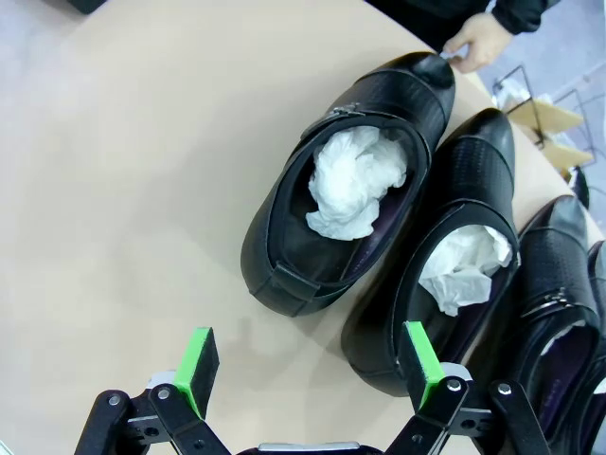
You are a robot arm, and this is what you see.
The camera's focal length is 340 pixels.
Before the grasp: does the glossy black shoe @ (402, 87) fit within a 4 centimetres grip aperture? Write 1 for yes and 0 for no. 0
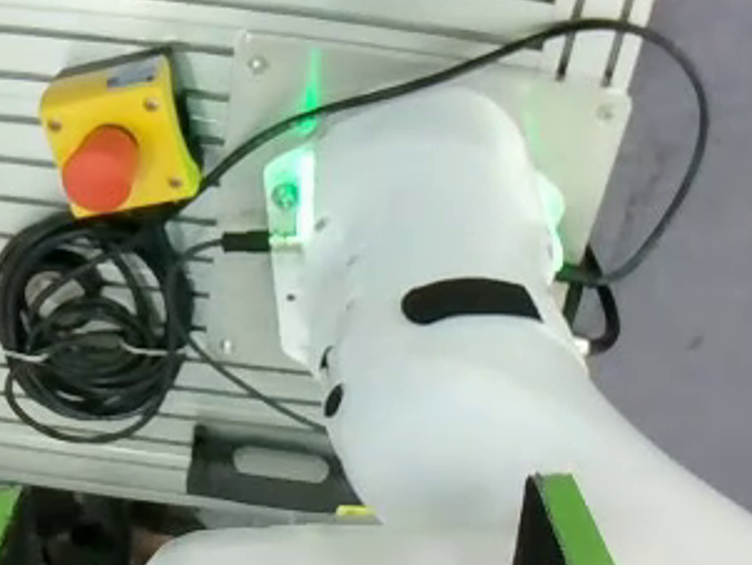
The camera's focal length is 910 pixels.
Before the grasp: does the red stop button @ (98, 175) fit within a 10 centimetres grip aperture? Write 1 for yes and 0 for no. 1
